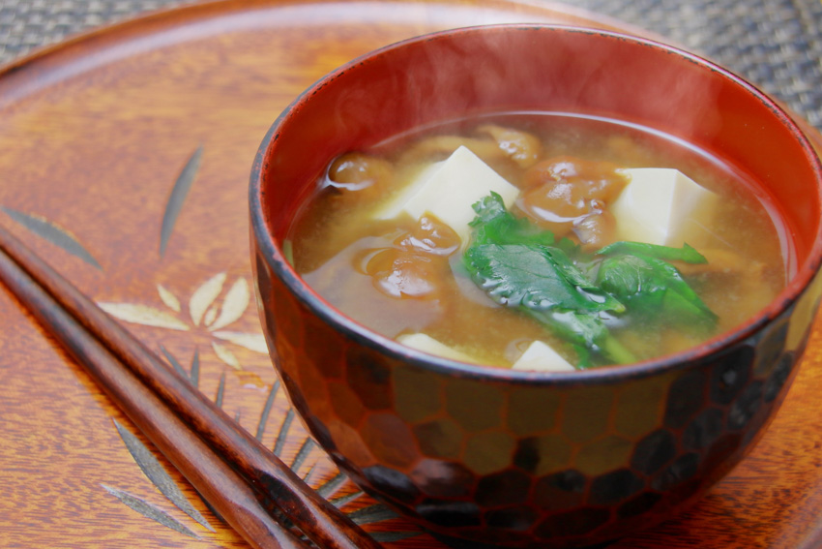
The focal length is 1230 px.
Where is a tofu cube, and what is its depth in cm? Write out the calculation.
Location: (451, 192)
Edge pixels: (375, 215), (504, 178)
Size in pixels = sqrt((504 - 375)^2 + (215 - 178)^2) = 134 px
Real size ≈ 2.7 cm
Depth = focal length * real size / size in pixels = 1230 * 2.7 / 134 = 24.8 cm
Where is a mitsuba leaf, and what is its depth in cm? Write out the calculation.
Location: (535, 279)
Edge pixels: (465, 258), (624, 308)
Size in pixels = sqrt((624 - 465)^2 + (308 - 258)^2) = 167 px
Real size ≈ 3.0 cm
Depth = focal length * real size / size in pixels = 1230 * 3.0 / 167 = 22.1 cm
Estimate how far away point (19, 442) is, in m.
0.235
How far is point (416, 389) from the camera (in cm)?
18.5
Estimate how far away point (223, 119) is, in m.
0.309
